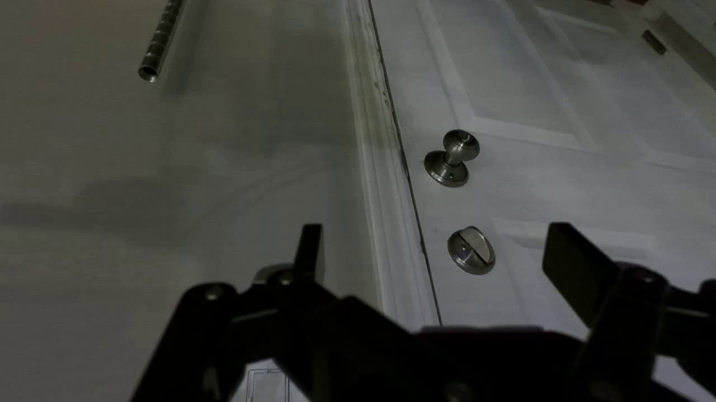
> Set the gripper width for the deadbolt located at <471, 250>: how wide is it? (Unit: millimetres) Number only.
48
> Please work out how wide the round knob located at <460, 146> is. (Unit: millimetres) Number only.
47
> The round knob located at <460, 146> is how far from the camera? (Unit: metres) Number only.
0.56
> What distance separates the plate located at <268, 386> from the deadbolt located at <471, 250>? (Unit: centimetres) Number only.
28
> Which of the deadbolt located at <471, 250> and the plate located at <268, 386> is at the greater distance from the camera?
deadbolt
